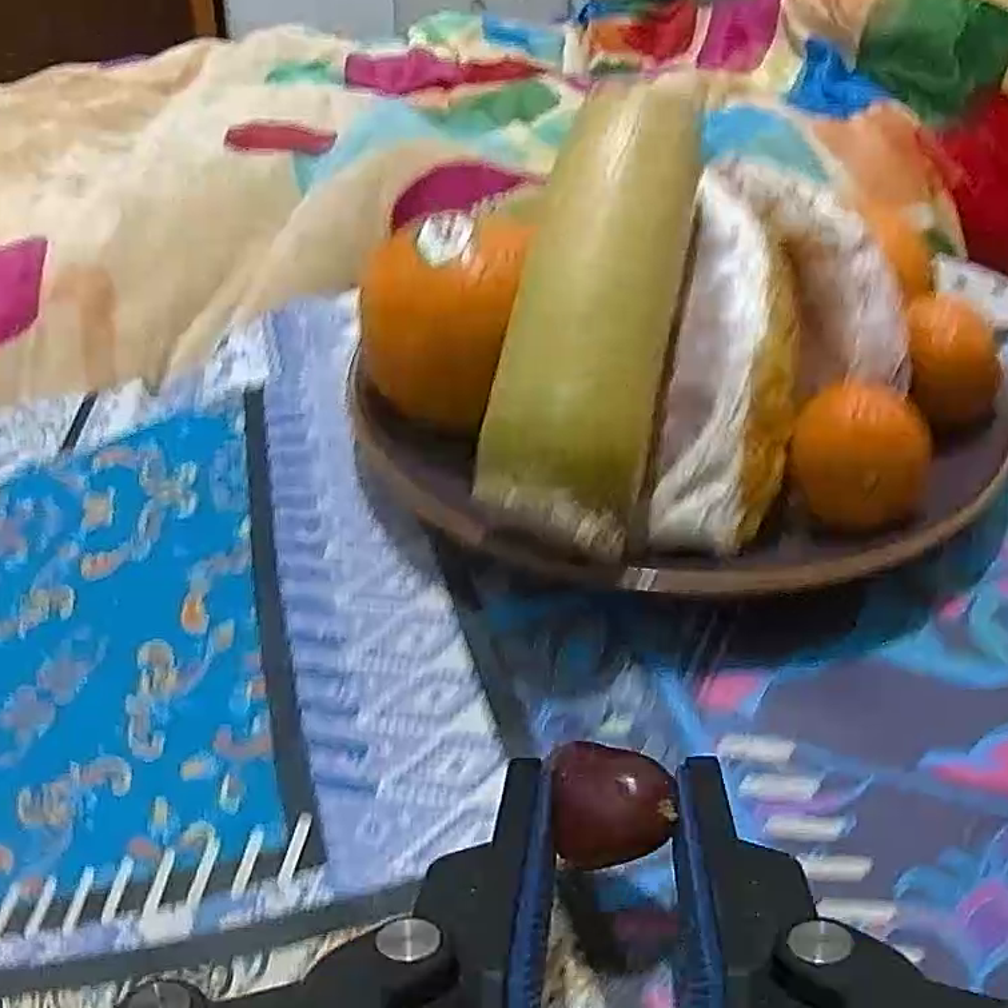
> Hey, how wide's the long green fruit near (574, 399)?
0.033 meters
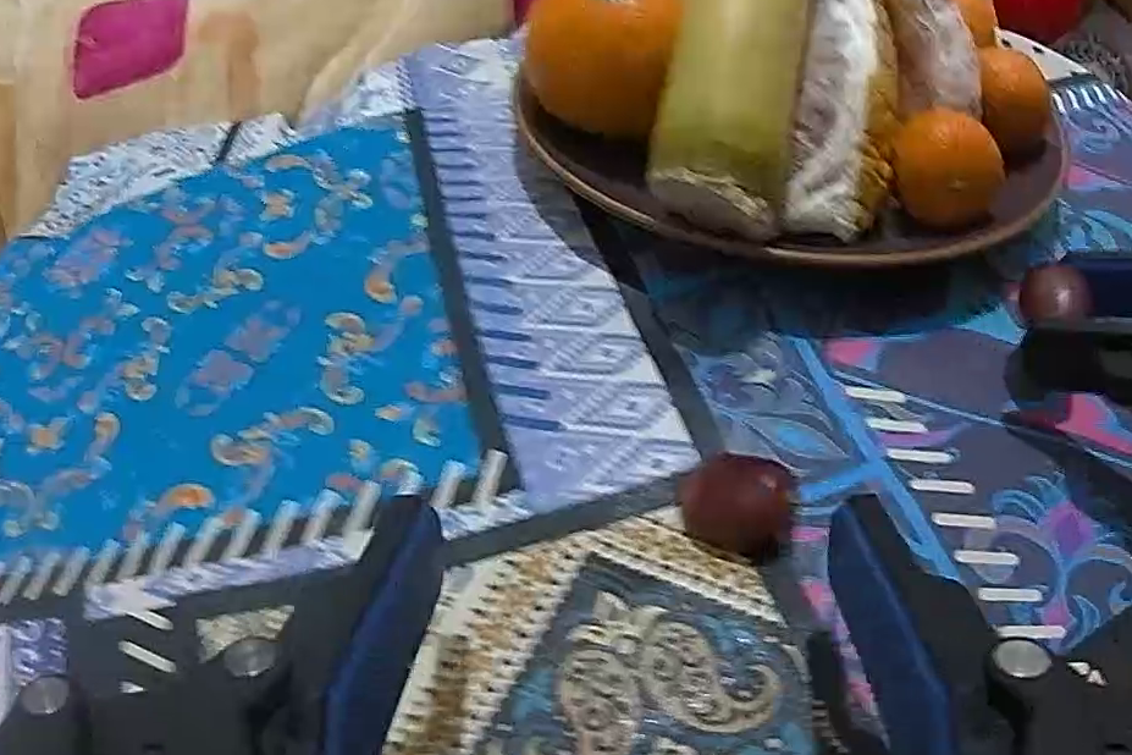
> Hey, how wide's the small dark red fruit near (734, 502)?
0.024 meters
